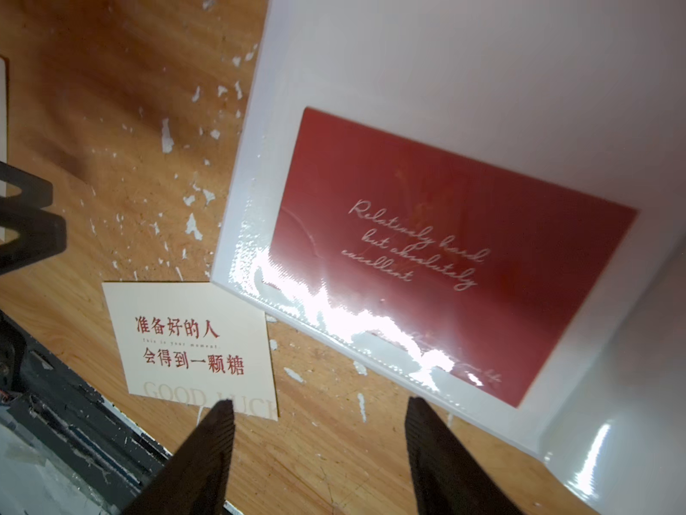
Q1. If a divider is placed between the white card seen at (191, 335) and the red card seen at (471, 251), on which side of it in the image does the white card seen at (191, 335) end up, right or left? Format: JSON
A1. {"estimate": "left"}

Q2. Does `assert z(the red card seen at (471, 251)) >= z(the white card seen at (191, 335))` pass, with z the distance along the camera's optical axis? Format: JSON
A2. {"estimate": "no"}

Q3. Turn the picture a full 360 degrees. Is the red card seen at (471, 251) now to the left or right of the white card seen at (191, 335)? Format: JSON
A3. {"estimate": "right"}

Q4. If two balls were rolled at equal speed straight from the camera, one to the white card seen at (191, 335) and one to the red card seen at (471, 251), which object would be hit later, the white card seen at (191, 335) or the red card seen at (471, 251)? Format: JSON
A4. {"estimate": "the white card"}

